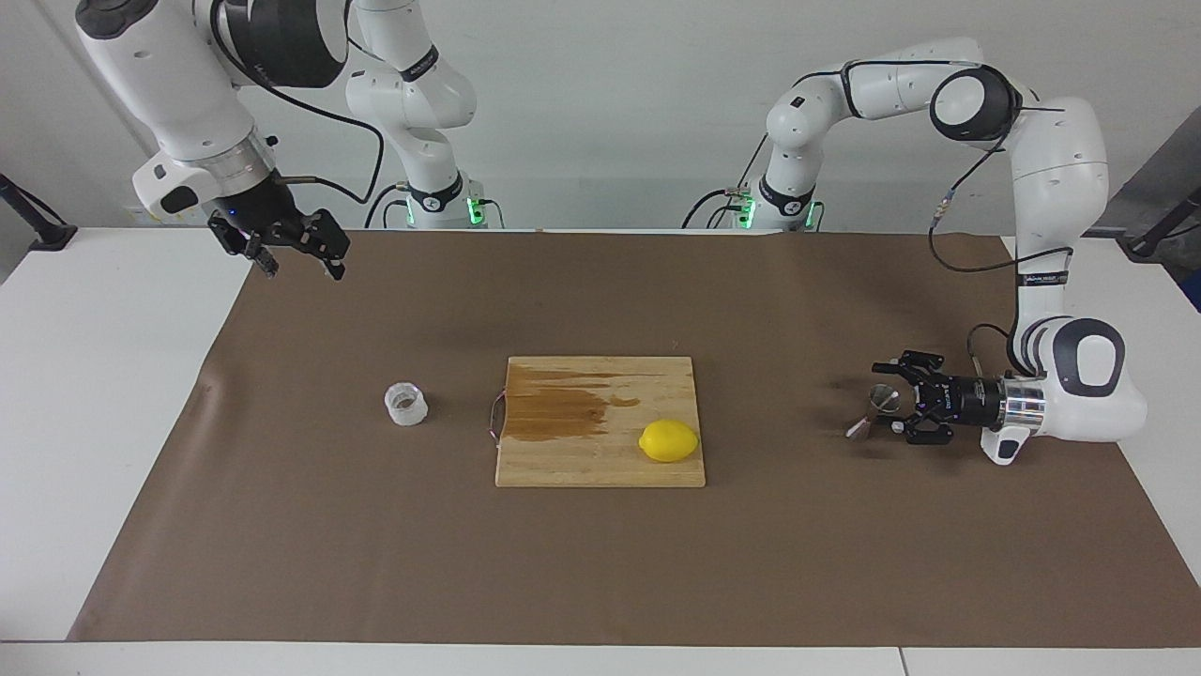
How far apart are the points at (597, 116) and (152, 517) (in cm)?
143.4
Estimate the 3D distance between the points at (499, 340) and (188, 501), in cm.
54.4
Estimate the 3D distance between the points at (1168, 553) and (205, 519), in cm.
145.4
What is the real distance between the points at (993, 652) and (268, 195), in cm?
107.3
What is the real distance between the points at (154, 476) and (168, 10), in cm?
73.9
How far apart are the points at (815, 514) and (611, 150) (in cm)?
131.3
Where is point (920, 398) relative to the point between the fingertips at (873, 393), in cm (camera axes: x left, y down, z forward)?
-5.9, 0.4, -3.0
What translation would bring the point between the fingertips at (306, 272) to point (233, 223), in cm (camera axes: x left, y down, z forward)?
1.6, -3.9, -12.4
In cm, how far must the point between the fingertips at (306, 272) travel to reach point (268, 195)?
15.4
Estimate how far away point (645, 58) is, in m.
1.587
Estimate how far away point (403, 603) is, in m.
0.807
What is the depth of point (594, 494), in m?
0.902
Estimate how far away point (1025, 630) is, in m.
0.800
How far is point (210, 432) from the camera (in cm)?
95.2
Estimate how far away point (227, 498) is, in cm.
89.2
